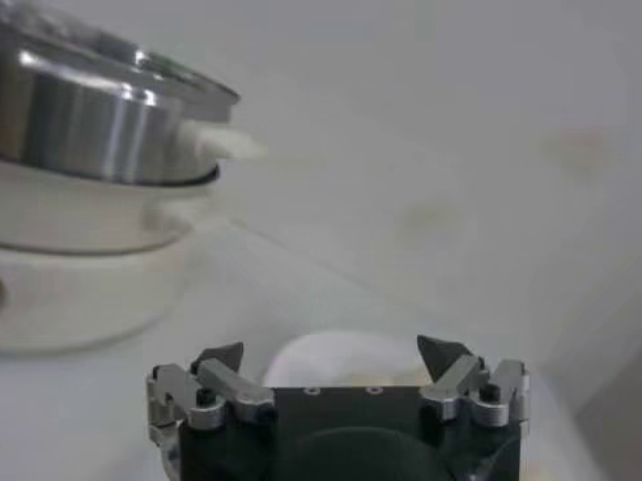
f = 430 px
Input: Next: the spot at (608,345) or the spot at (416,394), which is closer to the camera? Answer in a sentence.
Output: The closer one is the spot at (416,394).
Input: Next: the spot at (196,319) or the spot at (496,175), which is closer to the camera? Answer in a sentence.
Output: The closer one is the spot at (196,319).
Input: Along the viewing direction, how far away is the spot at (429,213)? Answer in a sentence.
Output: Its depth is about 0.654 metres.
